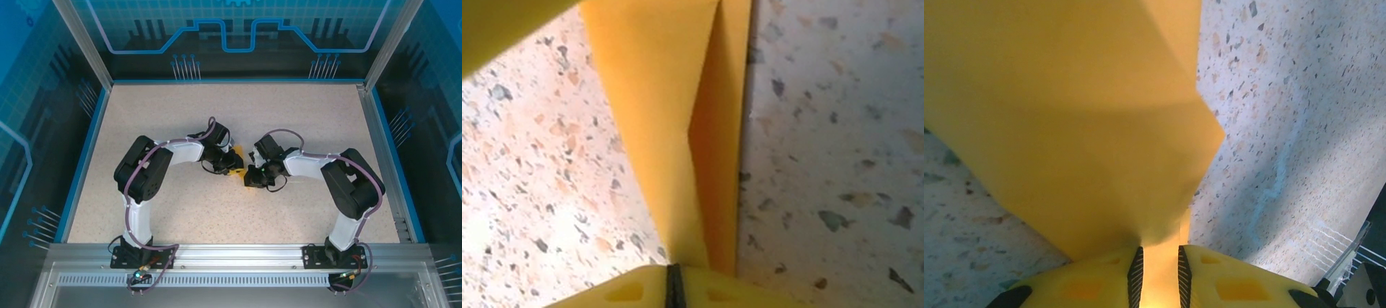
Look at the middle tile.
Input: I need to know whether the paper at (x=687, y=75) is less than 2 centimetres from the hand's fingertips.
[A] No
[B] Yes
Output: A
